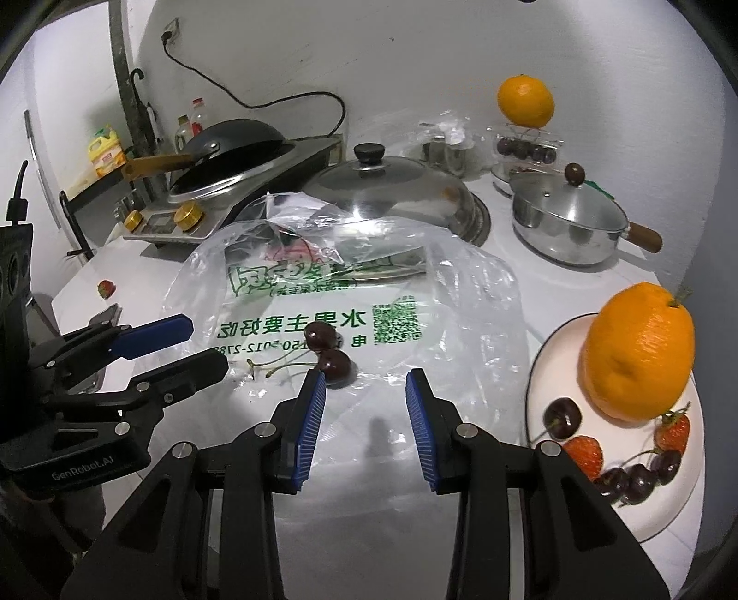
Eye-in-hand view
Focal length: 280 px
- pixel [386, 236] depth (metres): 0.236
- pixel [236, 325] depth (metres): 0.269
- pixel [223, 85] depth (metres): 0.567
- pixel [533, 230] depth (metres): 0.278
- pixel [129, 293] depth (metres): 0.357
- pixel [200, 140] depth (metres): 0.439
